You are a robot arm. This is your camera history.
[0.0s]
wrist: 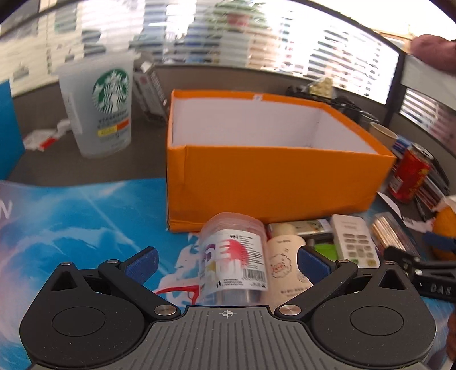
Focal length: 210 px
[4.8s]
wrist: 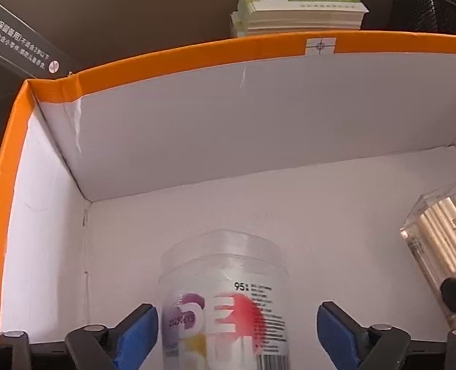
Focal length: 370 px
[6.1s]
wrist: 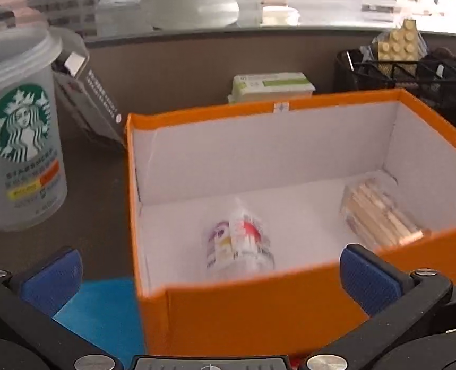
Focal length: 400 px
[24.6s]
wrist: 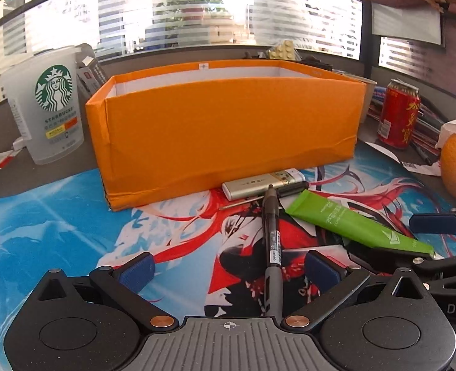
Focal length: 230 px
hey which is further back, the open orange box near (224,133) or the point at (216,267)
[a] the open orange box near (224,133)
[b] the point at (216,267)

[a] the open orange box near (224,133)

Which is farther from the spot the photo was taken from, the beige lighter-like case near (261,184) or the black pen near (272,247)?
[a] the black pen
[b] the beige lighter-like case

[b] the beige lighter-like case

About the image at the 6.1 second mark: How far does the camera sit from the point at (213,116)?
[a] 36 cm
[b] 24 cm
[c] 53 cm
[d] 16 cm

[a] 36 cm

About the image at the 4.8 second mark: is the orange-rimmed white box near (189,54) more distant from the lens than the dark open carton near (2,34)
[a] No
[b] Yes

[a] No

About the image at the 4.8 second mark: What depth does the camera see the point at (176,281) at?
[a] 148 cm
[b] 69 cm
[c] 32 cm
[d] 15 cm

[d] 15 cm

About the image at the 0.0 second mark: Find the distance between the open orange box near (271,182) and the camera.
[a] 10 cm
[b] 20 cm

[b] 20 cm

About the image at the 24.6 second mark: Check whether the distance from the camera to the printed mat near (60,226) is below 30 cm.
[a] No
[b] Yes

[b] Yes

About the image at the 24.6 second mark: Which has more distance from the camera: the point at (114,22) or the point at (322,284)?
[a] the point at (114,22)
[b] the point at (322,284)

[a] the point at (114,22)

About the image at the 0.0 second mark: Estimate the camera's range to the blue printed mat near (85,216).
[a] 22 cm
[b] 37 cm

[a] 22 cm

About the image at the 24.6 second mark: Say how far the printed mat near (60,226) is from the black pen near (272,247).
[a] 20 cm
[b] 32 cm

[a] 20 cm

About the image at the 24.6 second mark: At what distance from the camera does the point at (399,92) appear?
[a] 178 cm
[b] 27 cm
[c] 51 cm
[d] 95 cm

[b] 27 cm

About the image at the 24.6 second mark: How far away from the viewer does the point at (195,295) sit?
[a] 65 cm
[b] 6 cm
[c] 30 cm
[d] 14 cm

[d] 14 cm

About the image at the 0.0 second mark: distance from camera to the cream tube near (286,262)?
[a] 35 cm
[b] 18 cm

[b] 18 cm

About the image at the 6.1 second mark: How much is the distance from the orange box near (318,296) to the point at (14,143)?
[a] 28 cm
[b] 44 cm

[a] 28 cm

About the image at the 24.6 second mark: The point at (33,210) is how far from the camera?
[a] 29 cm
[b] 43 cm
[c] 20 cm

[c] 20 cm

